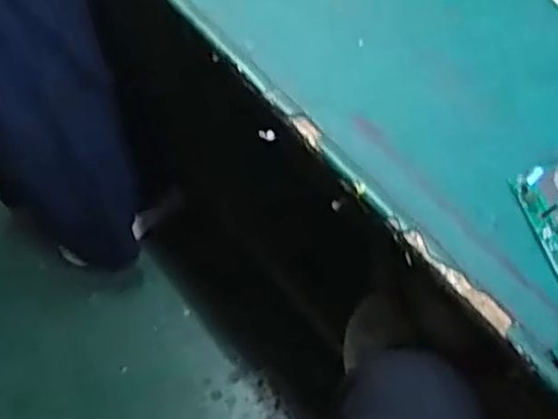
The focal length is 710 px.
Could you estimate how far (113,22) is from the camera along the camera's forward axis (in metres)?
1.039

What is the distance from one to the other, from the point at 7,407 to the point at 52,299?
0.196m

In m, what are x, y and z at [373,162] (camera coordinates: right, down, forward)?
(0.086, -0.042, 0.619)

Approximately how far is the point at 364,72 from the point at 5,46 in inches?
19.72

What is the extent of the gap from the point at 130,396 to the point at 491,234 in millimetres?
905

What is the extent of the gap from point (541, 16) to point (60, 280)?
3.414 feet

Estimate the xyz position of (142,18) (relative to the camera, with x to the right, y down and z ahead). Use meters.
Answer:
(-0.186, -0.270, 1.026)

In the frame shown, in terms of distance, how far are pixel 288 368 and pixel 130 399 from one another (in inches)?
11.51

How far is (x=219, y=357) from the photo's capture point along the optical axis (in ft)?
4.299

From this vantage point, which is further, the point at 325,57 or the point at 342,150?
the point at 325,57

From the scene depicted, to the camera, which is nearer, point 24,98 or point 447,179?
point 447,179

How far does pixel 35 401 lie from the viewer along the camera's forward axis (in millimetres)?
1316

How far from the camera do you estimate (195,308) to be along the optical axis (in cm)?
134.7

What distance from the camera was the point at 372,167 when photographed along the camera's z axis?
0.616 meters

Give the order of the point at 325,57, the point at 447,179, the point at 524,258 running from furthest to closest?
the point at 325,57 → the point at 447,179 → the point at 524,258

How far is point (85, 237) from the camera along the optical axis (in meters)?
1.335

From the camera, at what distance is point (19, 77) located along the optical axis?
101.0cm

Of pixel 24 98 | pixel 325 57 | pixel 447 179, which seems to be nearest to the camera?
pixel 447 179

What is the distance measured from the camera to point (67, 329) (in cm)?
137.0

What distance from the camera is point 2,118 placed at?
104.8 cm

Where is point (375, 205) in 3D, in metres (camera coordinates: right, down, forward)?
(0.084, -0.004, 0.594)

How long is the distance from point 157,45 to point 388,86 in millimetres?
488
